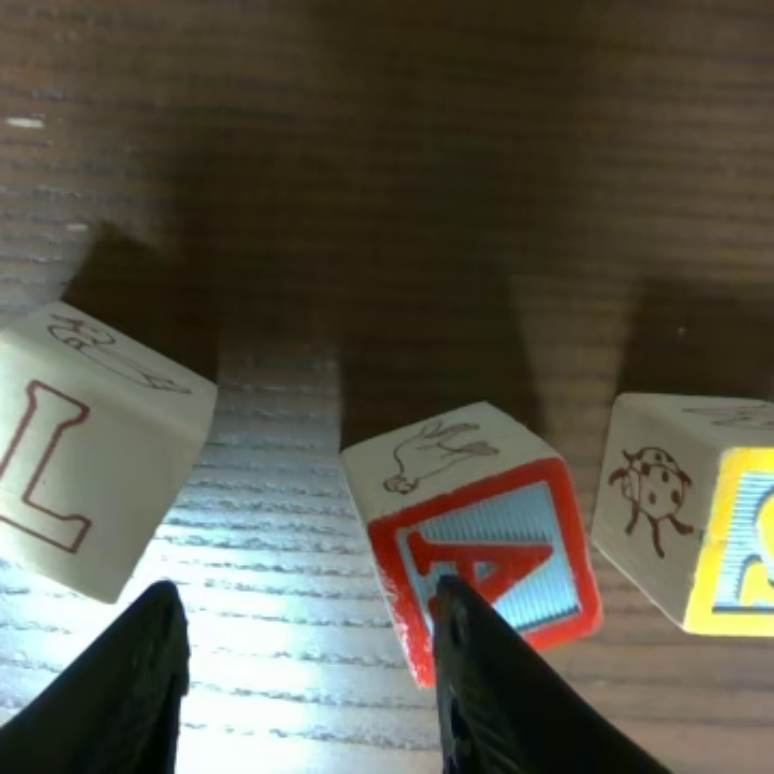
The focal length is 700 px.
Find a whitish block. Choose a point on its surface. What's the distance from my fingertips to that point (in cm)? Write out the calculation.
Where the fingertips would meet: pixel (295, 640), depth ≈ 9.5 cm
Whitish block: pixel (459, 480), depth ≈ 9.8 cm
Ahead = object depth - fingertip depth = 9.8 - 9.5 = 0.3 cm
Right of the fingertips ≈ 2.3 cm
Down from the fingertips ≈ -2.1 cm
Distance = √(ahead² + right² + down²) = √(0.3² + 2.3² + (-2.1)²) = 3.1 cm
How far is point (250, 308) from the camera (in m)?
0.119
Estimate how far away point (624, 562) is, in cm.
12.0
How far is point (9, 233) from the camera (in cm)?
11.4
